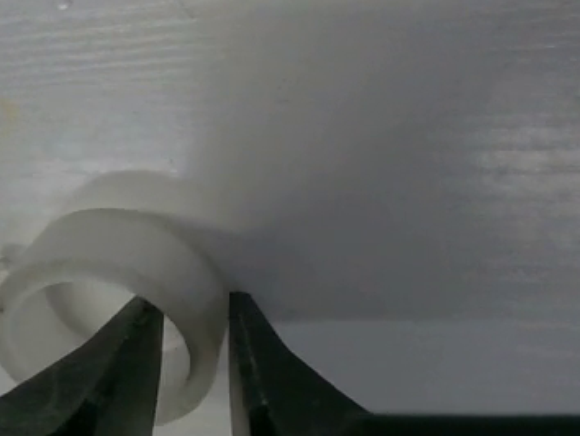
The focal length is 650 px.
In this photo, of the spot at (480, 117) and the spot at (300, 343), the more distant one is the spot at (300, 343).
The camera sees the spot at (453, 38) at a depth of 5 inches.
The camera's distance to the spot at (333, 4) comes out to 4 inches.
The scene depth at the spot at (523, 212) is 5 inches.
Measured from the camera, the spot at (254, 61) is 5 inches away.
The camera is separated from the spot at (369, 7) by 4 inches.
